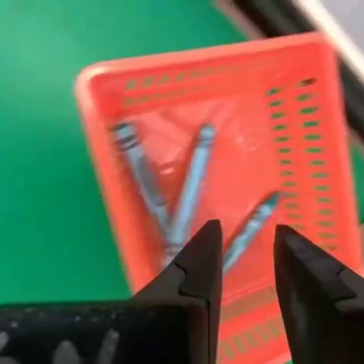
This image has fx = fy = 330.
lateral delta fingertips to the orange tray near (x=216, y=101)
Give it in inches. 0.5 inches to the left.
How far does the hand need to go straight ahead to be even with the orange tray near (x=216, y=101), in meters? 0.101 meters.
